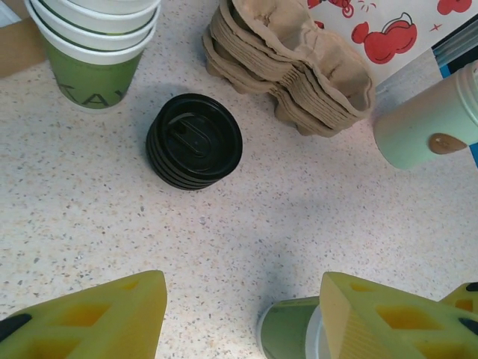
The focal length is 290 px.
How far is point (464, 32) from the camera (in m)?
0.689
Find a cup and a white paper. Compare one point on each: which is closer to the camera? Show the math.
Cup: at (435, 123), depth ≈ 41.2 cm
White paper: at (390, 31), depth ≈ 34.3 cm
Compare the depths: 34.3 < 41.2
Closer to the camera: white paper
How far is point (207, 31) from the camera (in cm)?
32.7
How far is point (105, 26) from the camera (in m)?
0.184
